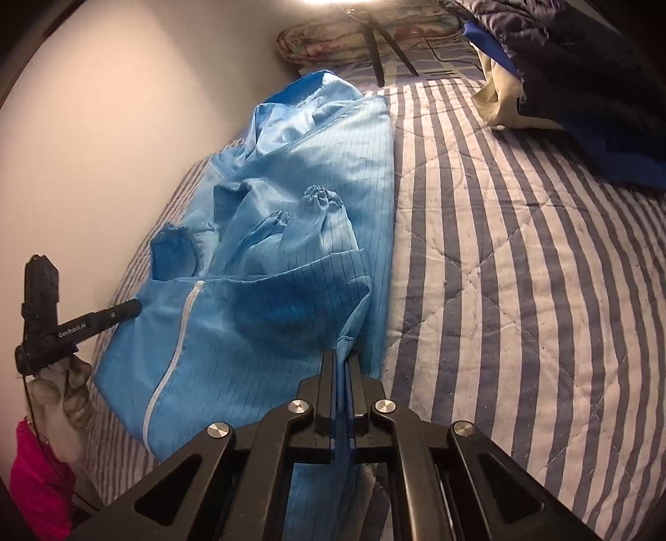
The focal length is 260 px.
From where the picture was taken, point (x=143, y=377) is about 171 millimetres away.
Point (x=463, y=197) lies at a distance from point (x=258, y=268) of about 157 millimetres.
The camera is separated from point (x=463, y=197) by 166 millimetres.
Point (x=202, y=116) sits 520 millimetres from the camera.
